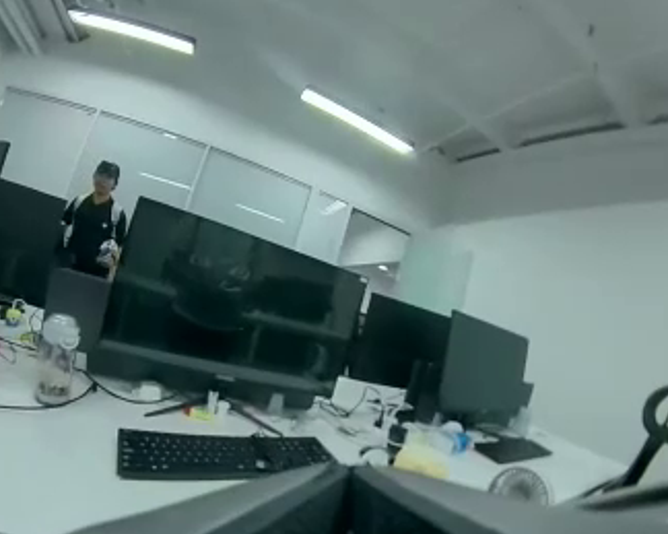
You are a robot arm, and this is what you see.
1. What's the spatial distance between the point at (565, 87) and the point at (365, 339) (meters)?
3.082 m
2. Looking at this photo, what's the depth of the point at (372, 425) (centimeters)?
98.0 cm
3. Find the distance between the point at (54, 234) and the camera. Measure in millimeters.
969 mm
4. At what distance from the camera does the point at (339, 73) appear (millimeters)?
3121 mm
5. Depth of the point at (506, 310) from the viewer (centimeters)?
278.3 cm
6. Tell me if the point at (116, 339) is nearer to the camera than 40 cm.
no
